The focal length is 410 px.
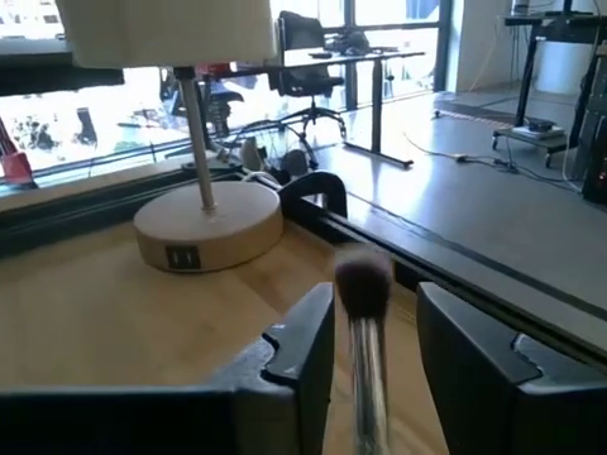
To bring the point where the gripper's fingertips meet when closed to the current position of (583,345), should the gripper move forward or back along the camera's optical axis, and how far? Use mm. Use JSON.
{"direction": "forward", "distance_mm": 128}

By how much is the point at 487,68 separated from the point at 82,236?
5.169 metres

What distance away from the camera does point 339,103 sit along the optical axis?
13.183ft

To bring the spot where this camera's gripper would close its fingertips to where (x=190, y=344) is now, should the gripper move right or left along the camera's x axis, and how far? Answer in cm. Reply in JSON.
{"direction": "left", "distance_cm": 9.8}

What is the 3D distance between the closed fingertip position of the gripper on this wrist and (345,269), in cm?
3.3

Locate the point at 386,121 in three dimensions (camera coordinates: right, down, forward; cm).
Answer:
(82.8, -104.6, 402.3)

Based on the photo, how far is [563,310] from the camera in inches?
60.57

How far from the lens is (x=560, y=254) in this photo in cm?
188.5

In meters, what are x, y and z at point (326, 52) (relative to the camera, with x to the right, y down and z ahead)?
(0.165, -1.195, 2.804)

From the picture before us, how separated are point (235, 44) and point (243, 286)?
0.186 m

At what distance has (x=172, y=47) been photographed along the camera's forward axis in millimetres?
284

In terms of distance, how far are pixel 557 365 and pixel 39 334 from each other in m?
0.345

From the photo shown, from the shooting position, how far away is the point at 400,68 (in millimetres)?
4385

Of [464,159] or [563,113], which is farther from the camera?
[563,113]

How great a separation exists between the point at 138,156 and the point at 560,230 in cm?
306.6

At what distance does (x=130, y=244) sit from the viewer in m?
0.424

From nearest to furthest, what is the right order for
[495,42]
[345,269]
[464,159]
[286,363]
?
[286,363] → [345,269] → [464,159] → [495,42]

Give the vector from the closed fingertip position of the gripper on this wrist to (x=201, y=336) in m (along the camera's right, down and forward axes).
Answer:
(-0.092, 0.058, 0.190)

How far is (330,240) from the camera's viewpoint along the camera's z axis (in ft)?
1.308

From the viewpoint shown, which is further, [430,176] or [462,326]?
[430,176]

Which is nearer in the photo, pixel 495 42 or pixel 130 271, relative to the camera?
pixel 130 271

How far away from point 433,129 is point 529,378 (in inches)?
163.06

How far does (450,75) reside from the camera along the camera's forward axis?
15.360 ft

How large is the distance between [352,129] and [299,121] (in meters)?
0.489

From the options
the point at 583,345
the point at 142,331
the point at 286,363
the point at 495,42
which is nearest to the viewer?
the point at 286,363

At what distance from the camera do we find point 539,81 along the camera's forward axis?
13.651 feet

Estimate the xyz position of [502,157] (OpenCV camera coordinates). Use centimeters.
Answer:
(158.8, -56.0, 313.7)
